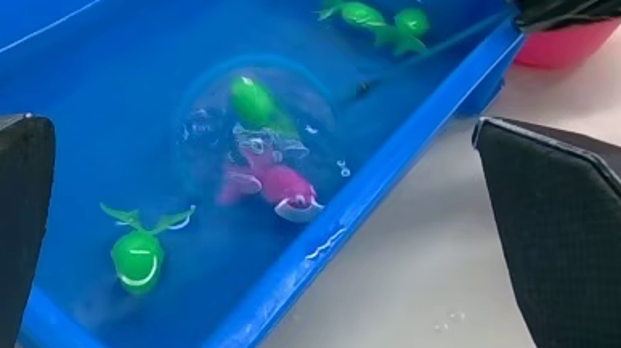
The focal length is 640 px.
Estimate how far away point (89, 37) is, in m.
0.306
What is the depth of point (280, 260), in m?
0.180
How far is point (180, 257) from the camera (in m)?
0.238
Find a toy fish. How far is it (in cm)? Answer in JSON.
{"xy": [137, 254], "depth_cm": 22.5}
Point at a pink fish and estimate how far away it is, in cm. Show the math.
Position in the image: (268, 178)
Opposite edges: (225, 168), (315, 190)
Apparent size = sqrt((315 - 225)**2 + (190 - 168)**2) = 93 px
True size ~ 3.8 cm
Depth = focal length * true size / apparent size = 640 * 3.8 / 93 = 26.2 cm
